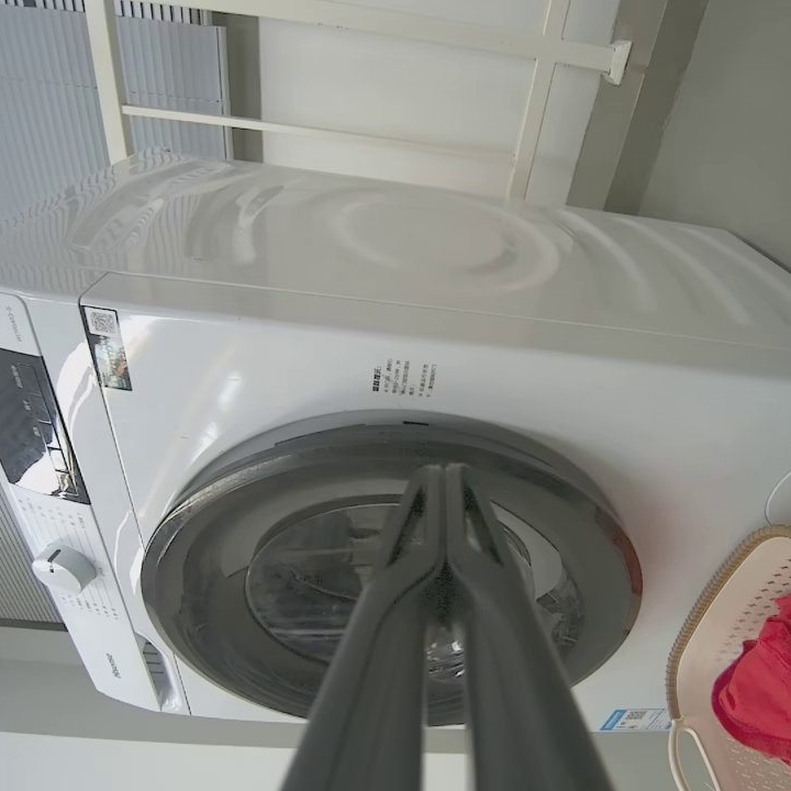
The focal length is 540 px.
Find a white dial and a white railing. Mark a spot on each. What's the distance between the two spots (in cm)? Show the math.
White dial: pixel (64, 569), depth ≈ 52.8 cm
White railing: pixel (543, 45), depth ≈ 100.5 cm
Offset across the image ≈ 101.4 cm
Depth offset = 100.5 - 52.8 = 47.7 cm
Total distance = √(offset across the image² + depth offset²) = √(101.4² + 47.7²) = 112.1 cm
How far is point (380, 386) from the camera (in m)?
0.407
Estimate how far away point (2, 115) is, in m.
1.068
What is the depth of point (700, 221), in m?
0.861
